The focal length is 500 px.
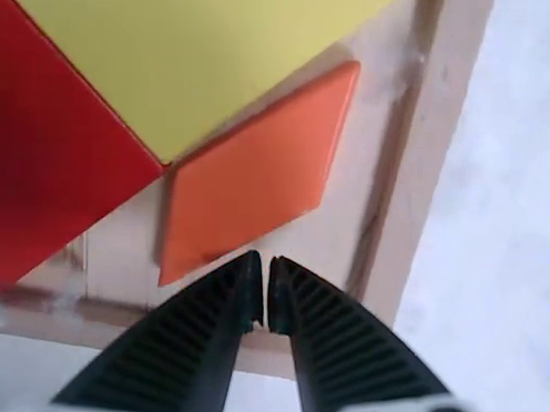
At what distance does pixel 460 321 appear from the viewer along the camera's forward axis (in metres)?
0.157

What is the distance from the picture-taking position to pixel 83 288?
0.150m

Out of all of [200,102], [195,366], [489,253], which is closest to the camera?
[195,366]

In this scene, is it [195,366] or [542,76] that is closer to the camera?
[195,366]

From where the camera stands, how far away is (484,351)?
161 mm

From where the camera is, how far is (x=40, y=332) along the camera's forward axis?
152 millimetres

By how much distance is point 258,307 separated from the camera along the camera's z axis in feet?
0.419

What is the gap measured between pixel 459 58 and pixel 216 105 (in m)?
0.055

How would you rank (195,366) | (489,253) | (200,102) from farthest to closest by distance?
1. (489,253)
2. (200,102)
3. (195,366)

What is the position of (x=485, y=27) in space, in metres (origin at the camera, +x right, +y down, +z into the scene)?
(0.045, -0.038, 0.107)

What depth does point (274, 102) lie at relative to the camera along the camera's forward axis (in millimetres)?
120

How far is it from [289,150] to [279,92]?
14 millimetres

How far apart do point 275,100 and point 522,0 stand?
60 millimetres

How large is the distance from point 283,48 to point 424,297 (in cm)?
8.8

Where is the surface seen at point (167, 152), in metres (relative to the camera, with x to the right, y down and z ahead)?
(-0.026, -0.013, 0.122)

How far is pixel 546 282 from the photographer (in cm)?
14.9

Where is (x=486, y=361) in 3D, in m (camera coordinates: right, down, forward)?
(0.067, 0.049, 0.163)

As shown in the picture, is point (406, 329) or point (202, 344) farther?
point (406, 329)

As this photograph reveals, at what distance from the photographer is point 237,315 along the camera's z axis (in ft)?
0.378

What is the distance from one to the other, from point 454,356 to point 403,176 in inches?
2.83

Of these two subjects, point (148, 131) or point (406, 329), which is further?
point (406, 329)

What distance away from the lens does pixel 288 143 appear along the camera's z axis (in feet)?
0.399

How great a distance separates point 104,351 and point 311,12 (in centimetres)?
7.9
